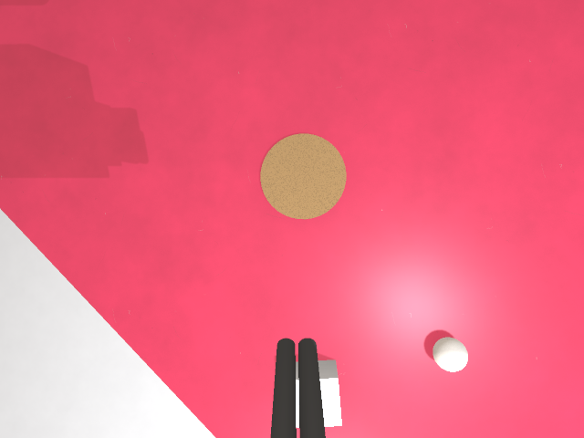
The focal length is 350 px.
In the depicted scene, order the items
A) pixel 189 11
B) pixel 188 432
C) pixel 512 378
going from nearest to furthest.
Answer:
pixel 512 378
pixel 189 11
pixel 188 432

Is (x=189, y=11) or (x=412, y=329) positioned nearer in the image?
(x=412, y=329)

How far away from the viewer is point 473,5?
35.0 cm

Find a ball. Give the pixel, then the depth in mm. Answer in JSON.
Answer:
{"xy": [450, 354], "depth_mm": 317}

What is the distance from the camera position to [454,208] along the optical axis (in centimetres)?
34.7

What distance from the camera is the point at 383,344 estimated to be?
35.0 cm

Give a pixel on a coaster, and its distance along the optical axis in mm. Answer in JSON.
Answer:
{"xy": [303, 176], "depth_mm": 355}

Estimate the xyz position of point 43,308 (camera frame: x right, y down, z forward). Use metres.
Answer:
(-0.764, 0.276, 1.068)

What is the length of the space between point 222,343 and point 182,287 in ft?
0.233

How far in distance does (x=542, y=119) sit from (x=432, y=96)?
0.108 m

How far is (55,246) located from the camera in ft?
1.238

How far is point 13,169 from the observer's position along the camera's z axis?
38.3 centimetres

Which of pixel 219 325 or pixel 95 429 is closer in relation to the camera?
pixel 219 325

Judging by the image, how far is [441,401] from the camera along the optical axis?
34.5 centimetres

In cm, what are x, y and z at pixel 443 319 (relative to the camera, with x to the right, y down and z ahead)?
(15.1, 10.0, 34.6)

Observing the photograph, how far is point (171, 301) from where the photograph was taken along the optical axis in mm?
367

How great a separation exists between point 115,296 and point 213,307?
10.8 centimetres

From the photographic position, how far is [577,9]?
0.343 meters

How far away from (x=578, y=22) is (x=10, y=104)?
598mm
